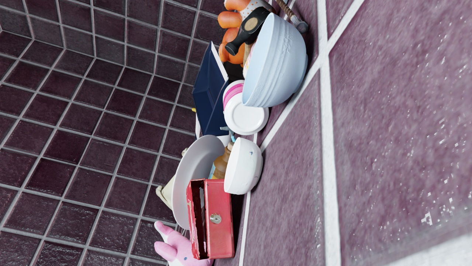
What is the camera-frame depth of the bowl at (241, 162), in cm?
63.3
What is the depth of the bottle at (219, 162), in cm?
80.1
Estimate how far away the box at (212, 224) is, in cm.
70.0
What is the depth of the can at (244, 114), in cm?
72.9
